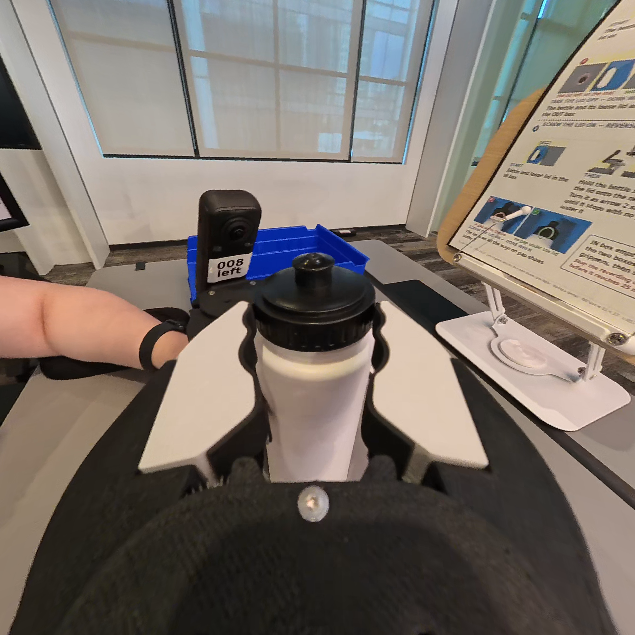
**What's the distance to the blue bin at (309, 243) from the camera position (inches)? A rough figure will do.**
24 in

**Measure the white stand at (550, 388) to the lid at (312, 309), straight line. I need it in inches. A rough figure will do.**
17 in

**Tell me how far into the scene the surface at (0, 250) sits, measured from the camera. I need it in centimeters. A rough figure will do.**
213 cm

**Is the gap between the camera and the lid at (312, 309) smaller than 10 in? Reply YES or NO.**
YES

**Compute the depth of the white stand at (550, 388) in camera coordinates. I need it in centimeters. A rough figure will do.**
37 cm

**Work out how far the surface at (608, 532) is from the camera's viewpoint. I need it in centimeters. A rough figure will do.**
24 cm

